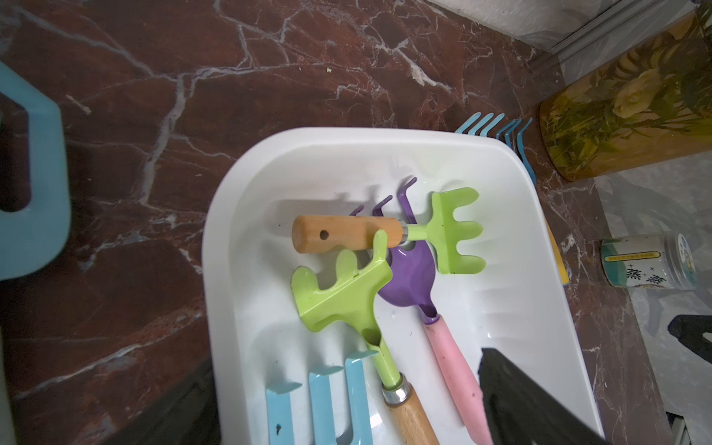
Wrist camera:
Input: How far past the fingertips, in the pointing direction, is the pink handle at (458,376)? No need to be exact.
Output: 6 cm
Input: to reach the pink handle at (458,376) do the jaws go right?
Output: Yes
